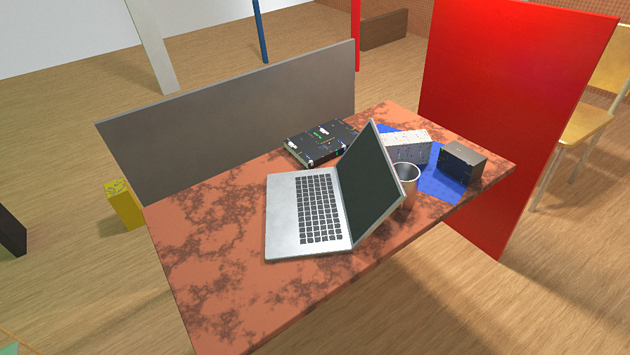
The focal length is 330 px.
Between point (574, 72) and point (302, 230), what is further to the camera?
point (574, 72)

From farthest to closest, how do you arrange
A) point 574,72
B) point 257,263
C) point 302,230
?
point 574,72
point 302,230
point 257,263

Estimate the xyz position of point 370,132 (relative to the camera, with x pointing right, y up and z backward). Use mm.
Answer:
(158, 129, -937)

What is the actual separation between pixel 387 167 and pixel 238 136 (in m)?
0.746

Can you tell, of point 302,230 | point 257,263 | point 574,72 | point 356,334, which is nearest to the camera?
point 257,263

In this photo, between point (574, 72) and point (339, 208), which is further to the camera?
point (574, 72)

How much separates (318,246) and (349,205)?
5.77 inches

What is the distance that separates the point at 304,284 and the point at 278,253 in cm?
10.5

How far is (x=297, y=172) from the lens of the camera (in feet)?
3.483

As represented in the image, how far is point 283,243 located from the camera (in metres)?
0.850

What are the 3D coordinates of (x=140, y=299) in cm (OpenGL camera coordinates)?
(-82.4, -57.7, -155.4)

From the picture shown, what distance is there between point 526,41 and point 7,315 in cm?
243.7

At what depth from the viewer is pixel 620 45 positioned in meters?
1.489

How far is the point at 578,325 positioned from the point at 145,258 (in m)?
2.011

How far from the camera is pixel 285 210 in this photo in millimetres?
938

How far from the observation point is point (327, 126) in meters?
1.220

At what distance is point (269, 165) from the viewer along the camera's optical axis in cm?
111.9

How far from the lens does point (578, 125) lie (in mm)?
1572

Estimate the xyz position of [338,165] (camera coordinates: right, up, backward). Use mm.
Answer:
(75, 39, -1043)

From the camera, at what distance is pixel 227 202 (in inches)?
39.23

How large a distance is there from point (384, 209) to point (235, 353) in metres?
0.438

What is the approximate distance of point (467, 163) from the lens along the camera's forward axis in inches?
36.80
